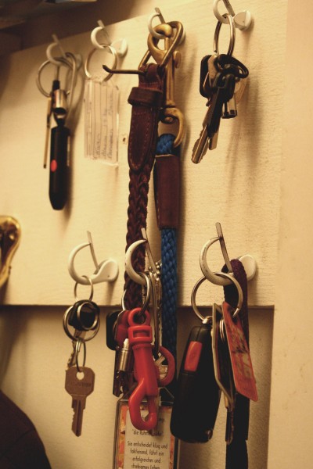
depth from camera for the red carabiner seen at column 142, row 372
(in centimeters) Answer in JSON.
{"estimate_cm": 64.1}
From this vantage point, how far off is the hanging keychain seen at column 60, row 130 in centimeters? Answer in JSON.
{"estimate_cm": 79.5}
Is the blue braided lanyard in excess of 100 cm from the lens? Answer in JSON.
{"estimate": false}
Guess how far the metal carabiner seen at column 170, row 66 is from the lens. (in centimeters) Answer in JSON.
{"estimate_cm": 71.9}
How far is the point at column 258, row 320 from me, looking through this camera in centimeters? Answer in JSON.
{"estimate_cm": 67.9}
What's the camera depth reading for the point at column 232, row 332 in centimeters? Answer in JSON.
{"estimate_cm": 62.3}
